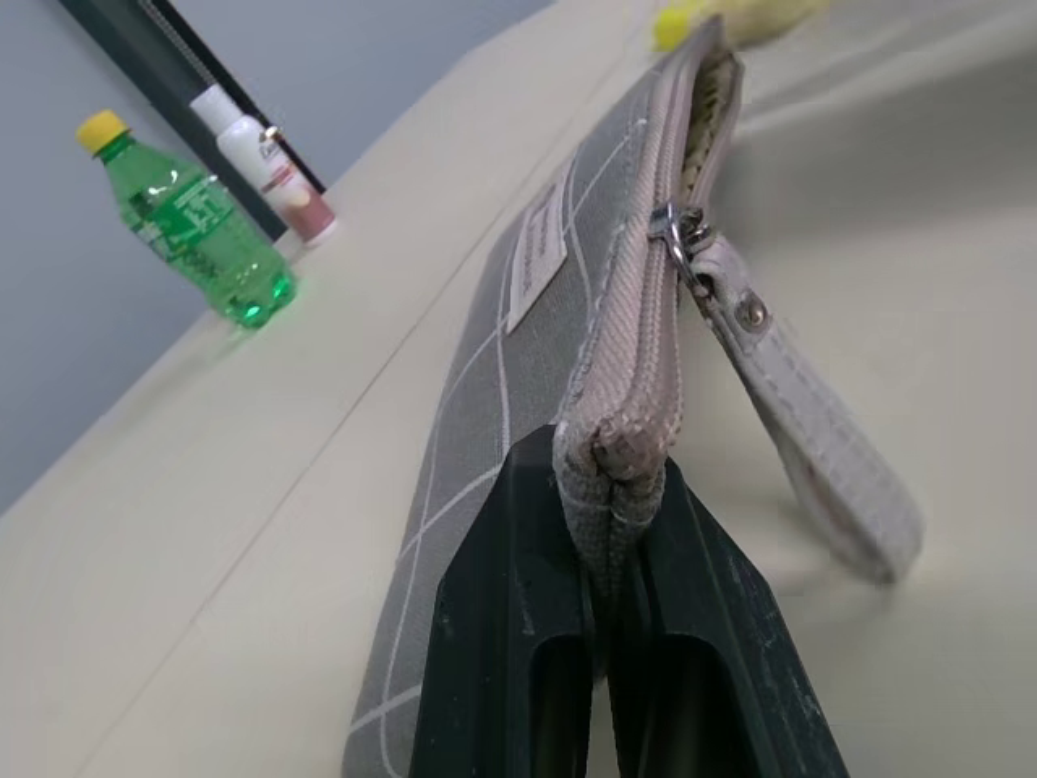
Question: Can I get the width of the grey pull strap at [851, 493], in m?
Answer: 0.011 m

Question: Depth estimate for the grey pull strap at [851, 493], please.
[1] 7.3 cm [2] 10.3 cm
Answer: 2

